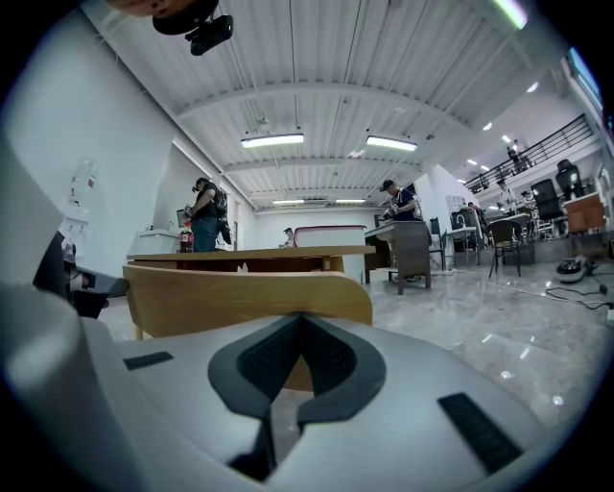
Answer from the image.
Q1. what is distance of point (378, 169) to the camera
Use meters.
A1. Approx. 3.928 meters.

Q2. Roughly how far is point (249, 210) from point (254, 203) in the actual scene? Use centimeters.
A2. Approx. 35.4 centimeters.

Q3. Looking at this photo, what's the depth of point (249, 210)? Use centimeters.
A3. Approx. 541.2 centimeters.

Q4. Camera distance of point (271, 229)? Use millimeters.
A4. Approx. 5402 millimeters.

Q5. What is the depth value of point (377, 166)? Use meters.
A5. Approx. 3.501 meters.

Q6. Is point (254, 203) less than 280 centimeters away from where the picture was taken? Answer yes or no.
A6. No.

